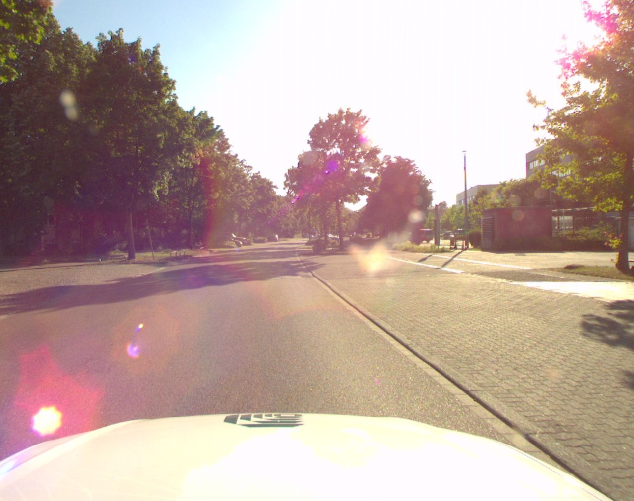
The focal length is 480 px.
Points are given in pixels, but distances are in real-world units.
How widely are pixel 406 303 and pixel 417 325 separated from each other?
241 centimetres

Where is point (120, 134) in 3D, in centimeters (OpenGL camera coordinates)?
(-1219, 705, -2782)

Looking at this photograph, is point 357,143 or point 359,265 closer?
point 359,265

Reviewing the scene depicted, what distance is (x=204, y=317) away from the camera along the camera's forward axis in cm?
875

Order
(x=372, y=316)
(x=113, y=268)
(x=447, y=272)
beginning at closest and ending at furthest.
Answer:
(x=372, y=316), (x=447, y=272), (x=113, y=268)

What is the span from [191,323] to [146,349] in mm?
1875

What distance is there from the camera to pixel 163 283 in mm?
15837

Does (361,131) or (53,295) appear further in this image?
(361,131)

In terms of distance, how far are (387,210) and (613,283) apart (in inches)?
1829

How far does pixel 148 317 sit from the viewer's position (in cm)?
877

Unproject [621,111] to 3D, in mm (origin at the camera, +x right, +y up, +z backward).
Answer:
(8077, 3727, -13856)

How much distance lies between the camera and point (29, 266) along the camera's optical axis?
73.9 feet

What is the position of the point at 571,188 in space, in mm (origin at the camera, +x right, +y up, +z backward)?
(7211, 1774, -14728)

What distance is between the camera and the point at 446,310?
9687 millimetres

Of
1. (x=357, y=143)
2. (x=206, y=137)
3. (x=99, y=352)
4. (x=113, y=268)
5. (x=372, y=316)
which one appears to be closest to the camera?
(x=99, y=352)

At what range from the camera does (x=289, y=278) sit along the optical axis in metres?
17.4

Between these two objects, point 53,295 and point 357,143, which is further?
point 357,143

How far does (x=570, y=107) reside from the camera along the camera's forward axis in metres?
16.0

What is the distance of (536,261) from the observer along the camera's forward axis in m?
20.8

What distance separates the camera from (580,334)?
729 centimetres

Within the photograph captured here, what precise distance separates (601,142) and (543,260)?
8.95 meters

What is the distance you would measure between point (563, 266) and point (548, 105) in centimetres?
571

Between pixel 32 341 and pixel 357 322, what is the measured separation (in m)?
5.33
